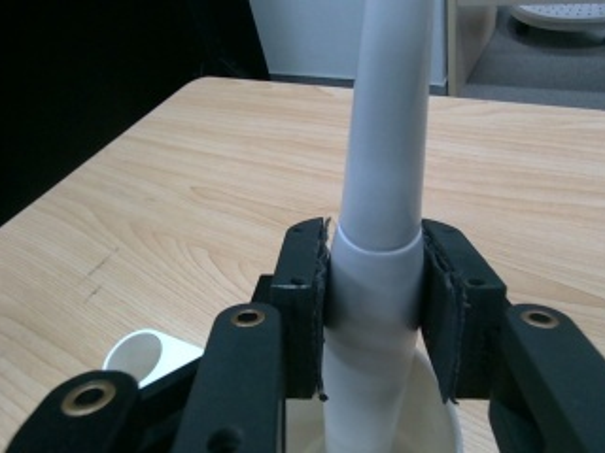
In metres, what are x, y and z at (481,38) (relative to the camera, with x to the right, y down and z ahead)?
(0.679, -0.716, 1.503)

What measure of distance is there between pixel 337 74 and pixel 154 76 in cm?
68.7

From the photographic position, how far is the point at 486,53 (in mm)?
1558

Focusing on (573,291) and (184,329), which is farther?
(184,329)

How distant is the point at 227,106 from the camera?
0.469m

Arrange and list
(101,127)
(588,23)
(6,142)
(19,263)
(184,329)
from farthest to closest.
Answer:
(588,23), (101,127), (6,142), (19,263), (184,329)

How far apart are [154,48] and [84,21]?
0.177 m

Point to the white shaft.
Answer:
(384, 189)

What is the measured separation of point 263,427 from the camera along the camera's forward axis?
49 millimetres

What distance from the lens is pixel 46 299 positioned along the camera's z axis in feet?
1.045

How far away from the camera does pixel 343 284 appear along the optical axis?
0.284 ft

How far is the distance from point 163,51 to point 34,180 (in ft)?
1.472

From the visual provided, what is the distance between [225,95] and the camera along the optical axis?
491 millimetres

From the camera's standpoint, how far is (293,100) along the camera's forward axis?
0.445 m

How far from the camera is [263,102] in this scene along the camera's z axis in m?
0.455

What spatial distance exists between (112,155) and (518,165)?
393 mm

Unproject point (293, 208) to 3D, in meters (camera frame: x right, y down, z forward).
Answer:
(-0.006, -0.014, 0.320)

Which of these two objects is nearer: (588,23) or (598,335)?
(598,335)
